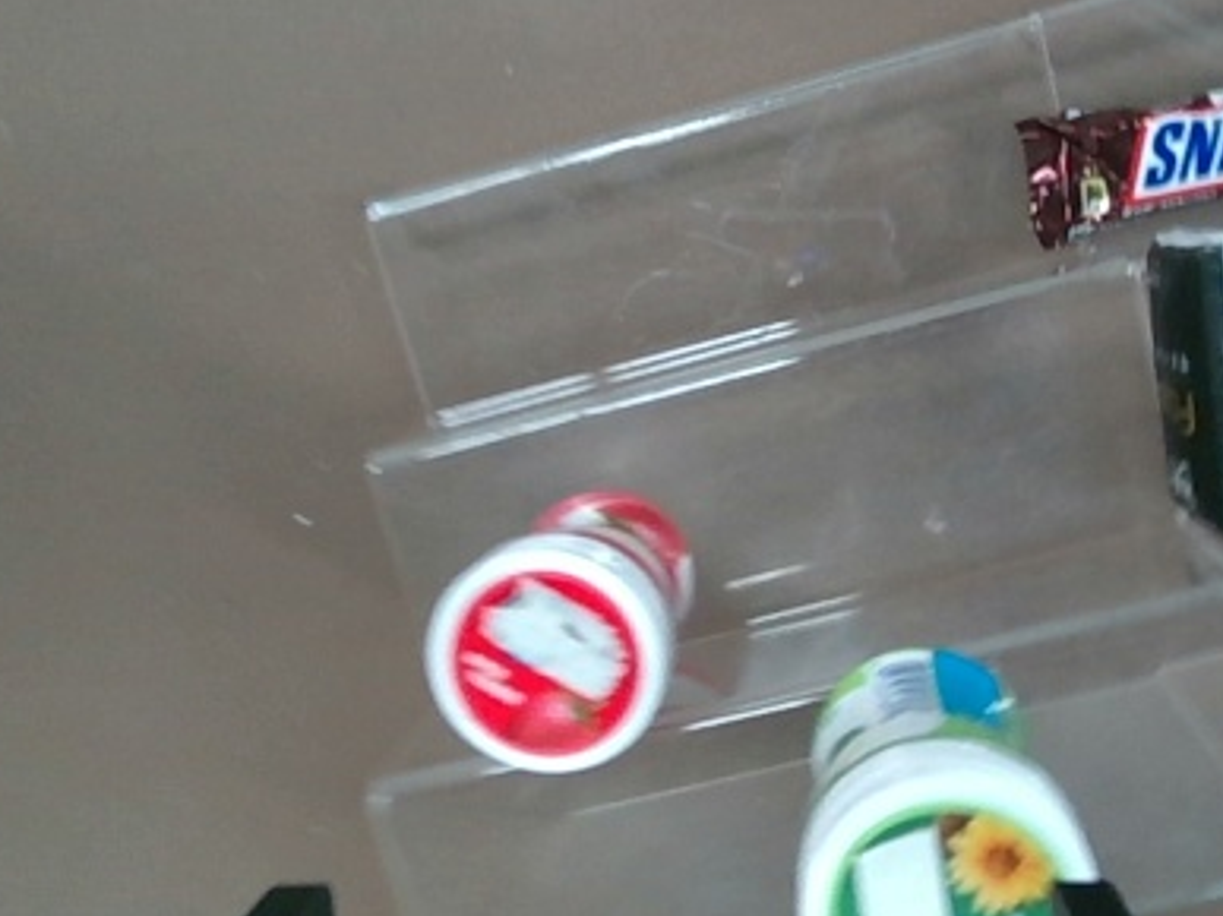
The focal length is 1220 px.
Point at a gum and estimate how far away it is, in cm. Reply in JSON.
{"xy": [933, 857], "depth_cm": 21.9}
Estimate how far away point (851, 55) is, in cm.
41.9
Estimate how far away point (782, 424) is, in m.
0.418
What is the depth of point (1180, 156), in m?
0.373
